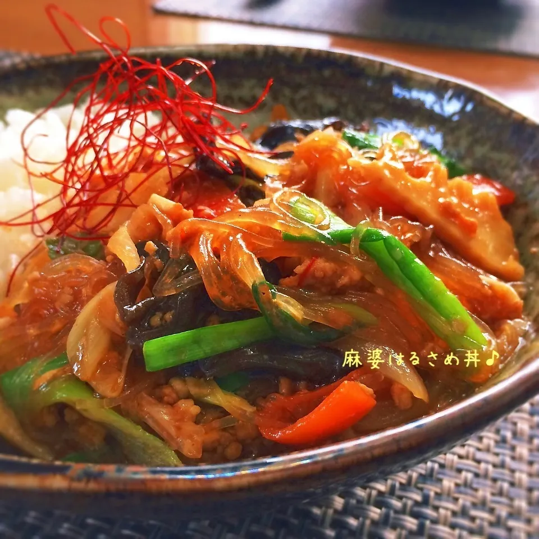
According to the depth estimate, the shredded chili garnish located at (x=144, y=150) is 30 centimetres from the camera.
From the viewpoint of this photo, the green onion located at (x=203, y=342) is 24 centimetres away.
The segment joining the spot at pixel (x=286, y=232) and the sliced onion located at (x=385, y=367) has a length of 5 centimetres.
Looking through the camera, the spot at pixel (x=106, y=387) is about 24 centimetres away.
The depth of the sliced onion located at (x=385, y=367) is 24 centimetres.
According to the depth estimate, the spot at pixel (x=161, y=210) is 26 centimetres from the camera.
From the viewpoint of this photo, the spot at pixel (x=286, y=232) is 24 centimetres away.
